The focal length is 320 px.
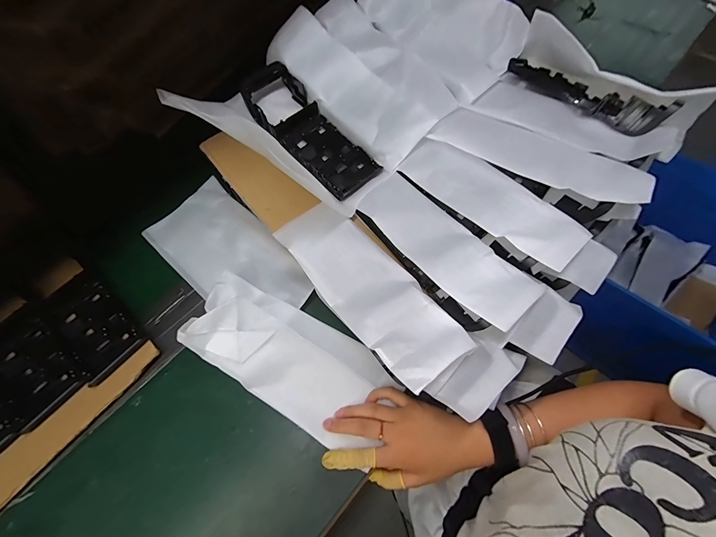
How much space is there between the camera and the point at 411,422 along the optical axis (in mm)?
338

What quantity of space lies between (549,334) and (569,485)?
0.149 meters

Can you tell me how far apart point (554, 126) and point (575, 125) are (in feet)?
0.107

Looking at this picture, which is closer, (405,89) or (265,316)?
(265,316)

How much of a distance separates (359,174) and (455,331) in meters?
0.240

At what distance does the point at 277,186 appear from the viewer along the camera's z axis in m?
0.429

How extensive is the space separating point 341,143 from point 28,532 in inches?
22.31

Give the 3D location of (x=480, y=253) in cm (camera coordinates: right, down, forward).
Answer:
(13.7, -1.7, 35.4)

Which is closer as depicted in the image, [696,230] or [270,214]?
[270,214]

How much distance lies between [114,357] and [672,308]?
1.492m

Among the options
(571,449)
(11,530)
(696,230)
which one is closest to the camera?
(571,449)

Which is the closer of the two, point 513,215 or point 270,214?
point 513,215

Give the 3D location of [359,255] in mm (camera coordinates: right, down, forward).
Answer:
(2, -15, 370)

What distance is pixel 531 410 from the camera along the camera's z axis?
34.3 cm

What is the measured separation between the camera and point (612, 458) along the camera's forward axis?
21.2 centimetres

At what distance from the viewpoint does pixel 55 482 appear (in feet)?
1.138

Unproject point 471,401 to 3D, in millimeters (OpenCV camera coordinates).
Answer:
(109, 128, 305)

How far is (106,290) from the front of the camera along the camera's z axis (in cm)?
44.2

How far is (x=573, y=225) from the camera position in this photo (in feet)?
1.164

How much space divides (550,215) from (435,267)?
15.1cm

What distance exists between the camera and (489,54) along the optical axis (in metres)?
0.490

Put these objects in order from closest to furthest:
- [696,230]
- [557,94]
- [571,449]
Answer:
[571,449] < [557,94] < [696,230]

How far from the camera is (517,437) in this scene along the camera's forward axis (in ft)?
1.074
